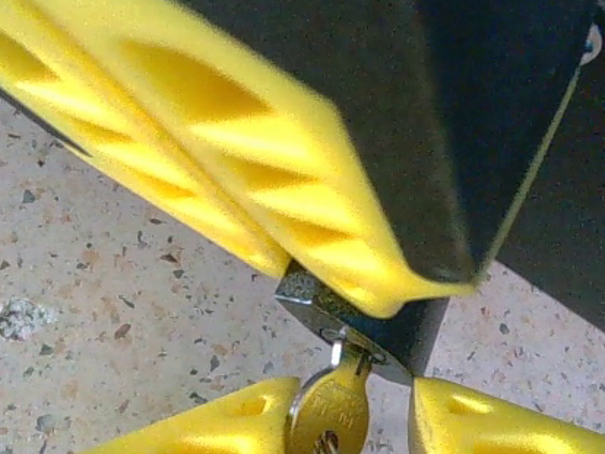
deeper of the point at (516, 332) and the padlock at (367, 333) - the point at (516, 332)
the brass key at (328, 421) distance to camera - 83 mm
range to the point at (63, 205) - 129 mm
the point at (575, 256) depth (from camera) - 147 mm
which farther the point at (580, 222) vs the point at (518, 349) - the point at (518, 349)
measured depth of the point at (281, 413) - 78 mm
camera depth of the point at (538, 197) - 132 mm
